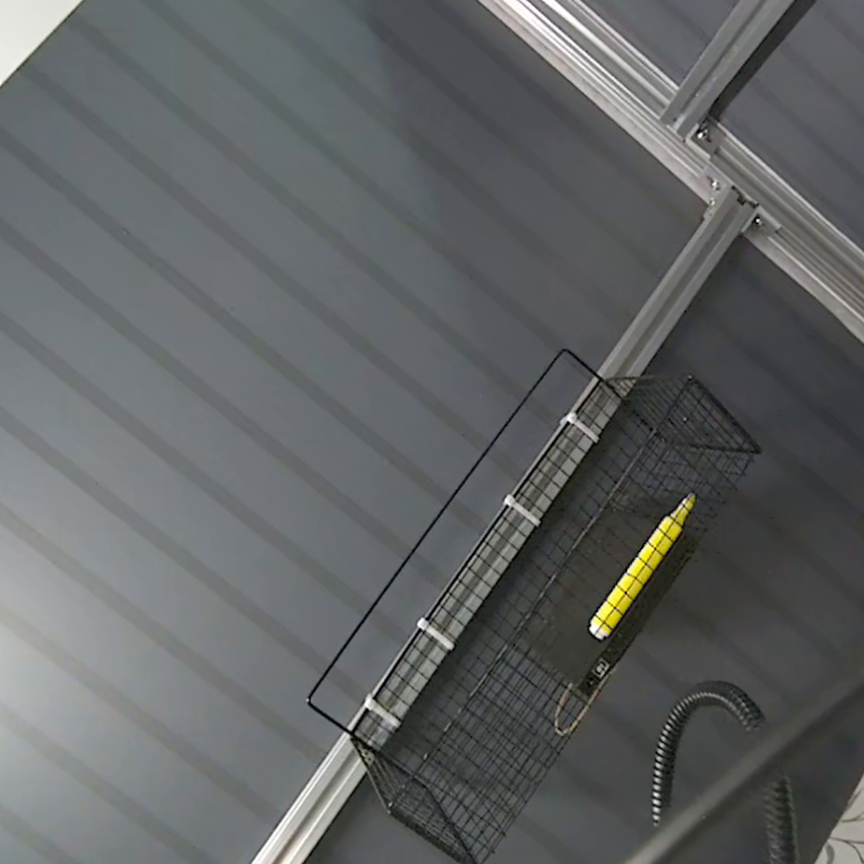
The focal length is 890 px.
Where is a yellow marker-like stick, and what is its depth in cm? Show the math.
Pixel: (665, 534)
Endpoints: (595, 637), (692, 495)
Size in the image = √((692 - 595)² + (637 - 495)²) = 172 px
Physical size ≈ 12.3 cm
Distance = focal length × physical size / size in the image = 890 × 12.3 / 172 = 63.6 cm
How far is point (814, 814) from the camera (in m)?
0.818
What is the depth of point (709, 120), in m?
0.844
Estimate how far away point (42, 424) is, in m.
0.728
